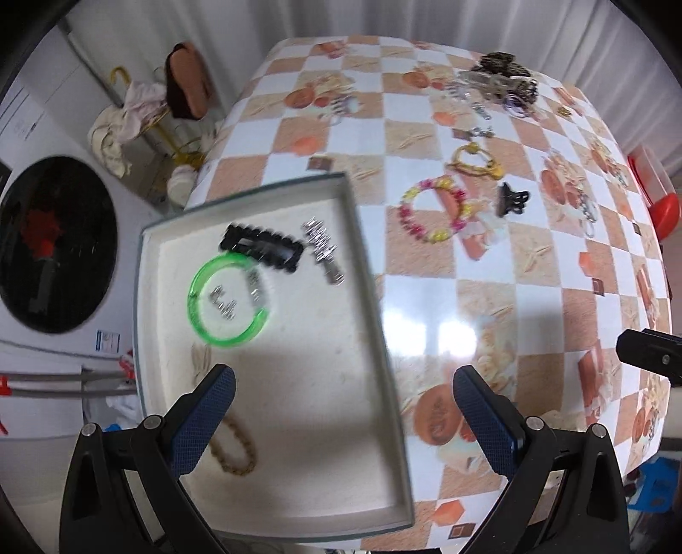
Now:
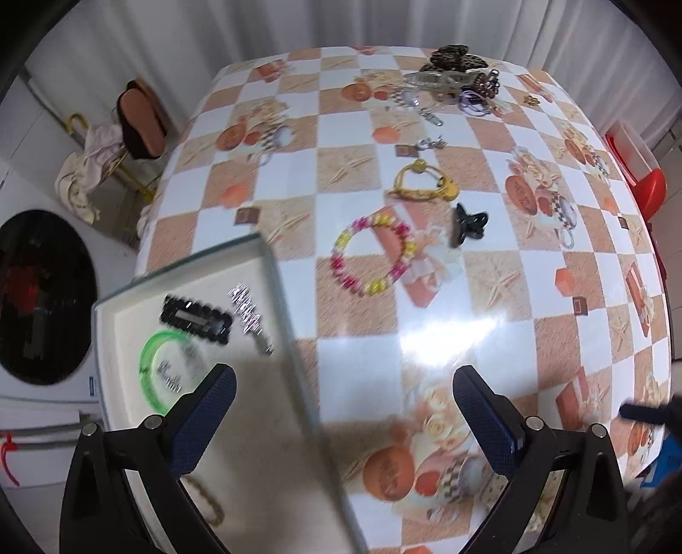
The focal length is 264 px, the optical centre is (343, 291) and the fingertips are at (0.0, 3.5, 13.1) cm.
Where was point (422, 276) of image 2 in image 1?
[475, 235]
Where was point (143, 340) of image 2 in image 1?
[195, 267]
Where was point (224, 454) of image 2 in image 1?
[273, 386]
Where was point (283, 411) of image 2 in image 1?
[347, 339]
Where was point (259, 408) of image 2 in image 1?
[321, 336]
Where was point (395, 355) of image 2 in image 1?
[452, 297]
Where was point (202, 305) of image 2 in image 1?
[272, 233]
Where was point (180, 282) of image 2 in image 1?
[246, 212]
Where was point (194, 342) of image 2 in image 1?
[257, 269]
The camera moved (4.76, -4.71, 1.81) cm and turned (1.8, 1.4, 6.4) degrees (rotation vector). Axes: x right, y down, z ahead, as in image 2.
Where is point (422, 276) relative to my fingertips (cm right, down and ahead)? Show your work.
Same point in image 1: (475, 235)
Lens distortion: too large to triangulate
Estimated depth ≈ 20.7 cm
Right of the camera ≈ 6.4 cm
Down from the camera ≈ -1.2 cm
Offset = (right, down, depth) − fingertips = (6.4, -1.2, 20.7) − (0.0, 3.5, 13.1) = (6.4, -4.7, 7.6) cm
Is that point where the fingertips would close? no
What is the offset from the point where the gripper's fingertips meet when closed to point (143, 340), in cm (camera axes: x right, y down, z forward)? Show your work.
Same point in image 1: (195, 267)
Lens distortion: too large to triangulate
Estimated depth ≈ 19.8 cm
Right of the camera ≈ -19.5 cm
Down from the camera ≈ 4.8 cm
Offset = (right, down, depth) − fingertips = (-19.5, 4.8, 19.8) − (0.0, 3.5, 13.1) = (-19.5, 1.3, 6.7) cm
Is that point where the fingertips would close? no
